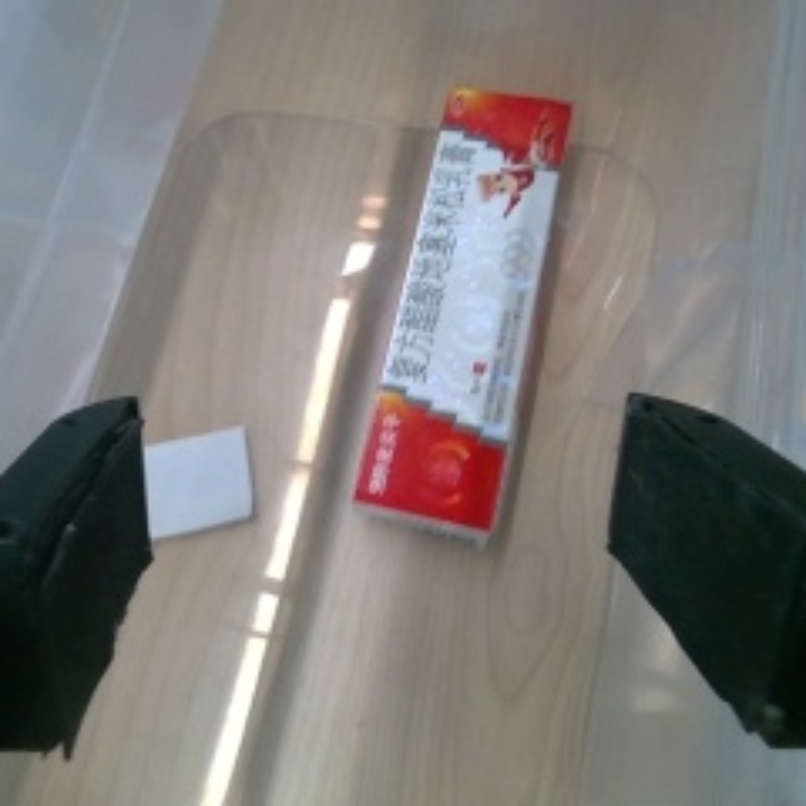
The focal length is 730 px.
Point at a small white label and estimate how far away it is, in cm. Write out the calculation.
Location: (196, 485)
Edge pixels: (189, 439), (207, 528)
Size in pixels = √((207 − 189)² + (528 − 439)²) = 91 px
Actual size ≈ 3.0 cm
Distance = focal length × actual size ÷ size in pixels = 730 × 3.0 ÷ 91 = 24.1 cm
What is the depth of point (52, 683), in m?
0.070
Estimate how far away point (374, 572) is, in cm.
22.1
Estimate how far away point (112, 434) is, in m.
0.089
